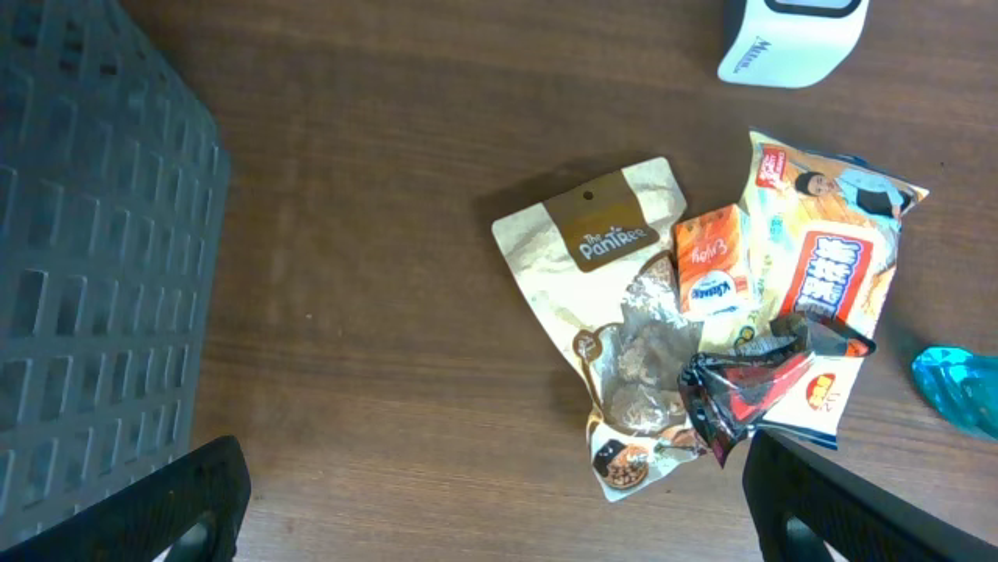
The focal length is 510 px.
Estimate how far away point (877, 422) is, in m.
0.402
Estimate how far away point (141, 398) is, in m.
0.303
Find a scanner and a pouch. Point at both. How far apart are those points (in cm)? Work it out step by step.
Scanner: pixel (788, 38), depth ≈ 37.1 cm
Pouch: pixel (601, 267), depth ≈ 36.4 cm
Offset across the image ≈ 22.1 cm
Depth offset = 37.1 - 36.4 = 0.7 cm
Distance = sqrt(offset across the image^2 + depth offset^2) = sqrt(22.1^2 + 0.7^2) = 22.1 cm
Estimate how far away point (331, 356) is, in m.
0.390
